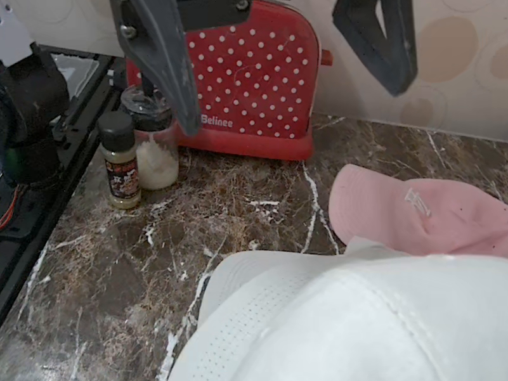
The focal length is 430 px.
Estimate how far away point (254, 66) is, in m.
0.530
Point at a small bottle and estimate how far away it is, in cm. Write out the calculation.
Position in the image: (115, 125)
Edge pixels: (113, 111), (128, 209)
Size in the image = √((128 - 113)² + (209 - 111)²) = 99 px
True size ≈ 11.2 cm
Distance = focal length · true size / size in the image = 430 · 11.2 / 99 = 48.6 cm
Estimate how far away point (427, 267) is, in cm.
10.2
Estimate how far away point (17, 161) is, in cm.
48.8
